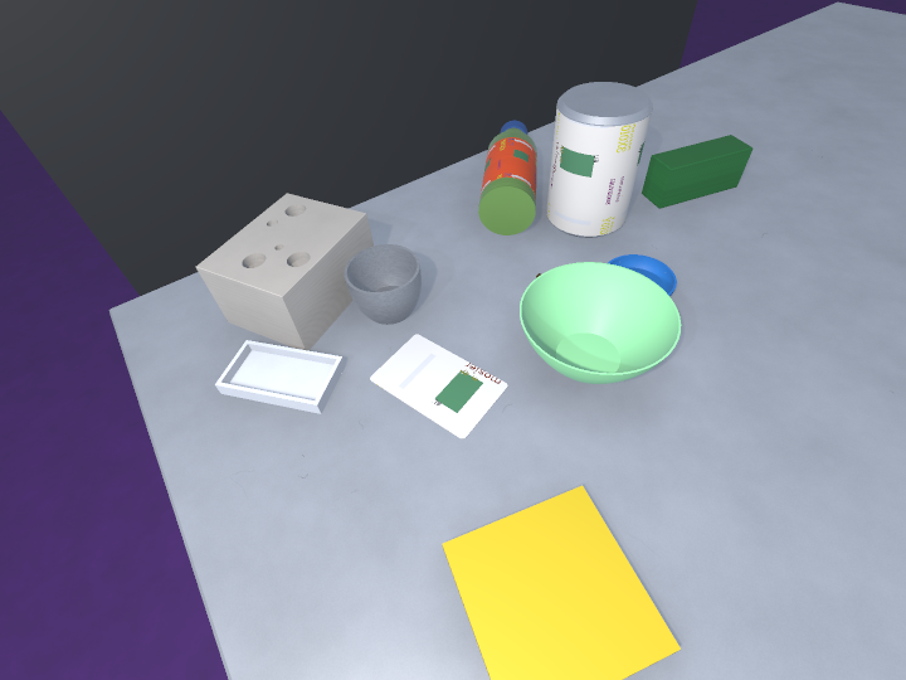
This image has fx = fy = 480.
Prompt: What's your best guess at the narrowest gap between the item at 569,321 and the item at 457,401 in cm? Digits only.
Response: 3.2

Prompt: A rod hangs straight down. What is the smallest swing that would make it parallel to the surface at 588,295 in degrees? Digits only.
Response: 32

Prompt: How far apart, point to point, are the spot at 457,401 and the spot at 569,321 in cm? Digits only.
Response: 10.5

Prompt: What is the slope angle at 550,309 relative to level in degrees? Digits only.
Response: 56

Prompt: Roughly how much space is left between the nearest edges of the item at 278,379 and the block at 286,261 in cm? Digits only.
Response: 0.6

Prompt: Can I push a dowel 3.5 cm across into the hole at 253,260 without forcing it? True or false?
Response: False

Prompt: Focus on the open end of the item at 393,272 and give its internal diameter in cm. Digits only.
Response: 5.3

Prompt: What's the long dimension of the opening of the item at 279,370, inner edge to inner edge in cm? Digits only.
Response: 7.4

